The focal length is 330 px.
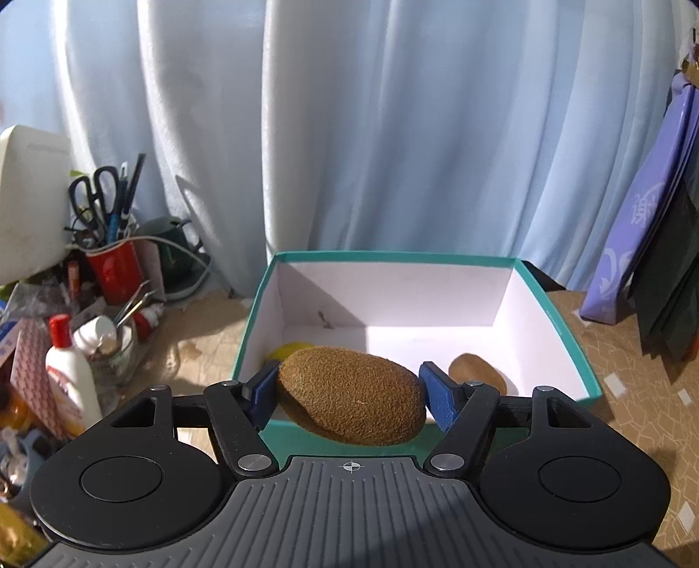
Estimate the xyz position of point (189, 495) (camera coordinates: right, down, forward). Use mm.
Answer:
(-31, 40, 48)

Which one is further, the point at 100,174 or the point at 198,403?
the point at 100,174

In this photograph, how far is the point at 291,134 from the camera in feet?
1.236

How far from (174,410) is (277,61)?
373 mm

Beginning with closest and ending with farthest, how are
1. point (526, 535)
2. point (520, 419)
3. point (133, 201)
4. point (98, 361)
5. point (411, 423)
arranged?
point (526, 535)
point (520, 419)
point (411, 423)
point (98, 361)
point (133, 201)

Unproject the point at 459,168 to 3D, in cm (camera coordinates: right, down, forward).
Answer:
(17.2, -18.9, 47.1)

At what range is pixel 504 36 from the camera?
33.4 centimetres

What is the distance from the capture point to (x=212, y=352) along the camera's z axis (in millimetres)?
374

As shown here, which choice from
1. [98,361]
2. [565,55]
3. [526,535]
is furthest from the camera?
[565,55]

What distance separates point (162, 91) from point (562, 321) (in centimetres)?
51.7

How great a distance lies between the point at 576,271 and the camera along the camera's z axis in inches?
23.42

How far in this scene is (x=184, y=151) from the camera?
36.0cm

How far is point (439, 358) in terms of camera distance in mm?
375

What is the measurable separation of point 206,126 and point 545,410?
0.445 m

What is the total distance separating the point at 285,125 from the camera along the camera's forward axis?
1.189 ft

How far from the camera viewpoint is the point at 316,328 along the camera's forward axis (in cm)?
41.0

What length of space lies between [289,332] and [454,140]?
1.194 feet

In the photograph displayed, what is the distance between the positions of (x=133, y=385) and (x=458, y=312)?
0.420 m

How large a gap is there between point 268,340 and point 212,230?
20.1 cm

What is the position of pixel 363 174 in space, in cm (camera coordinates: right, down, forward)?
(1.9, -16.4, 45.1)

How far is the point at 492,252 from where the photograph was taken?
583 millimetres

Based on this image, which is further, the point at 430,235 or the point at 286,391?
the point at 430,235
